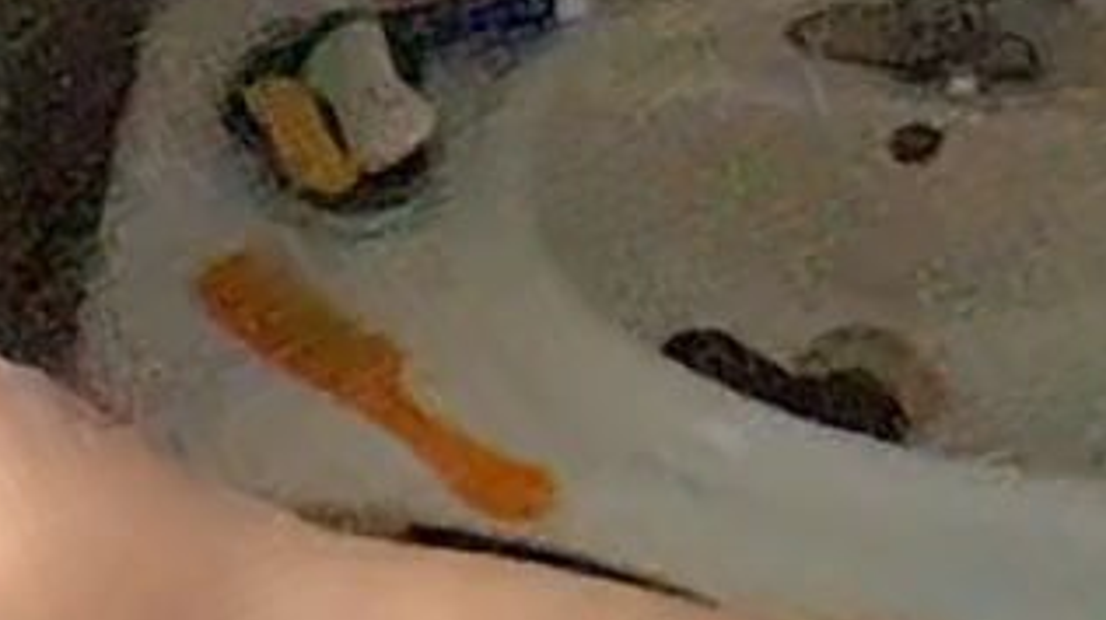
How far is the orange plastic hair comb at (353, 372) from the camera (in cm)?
87.0
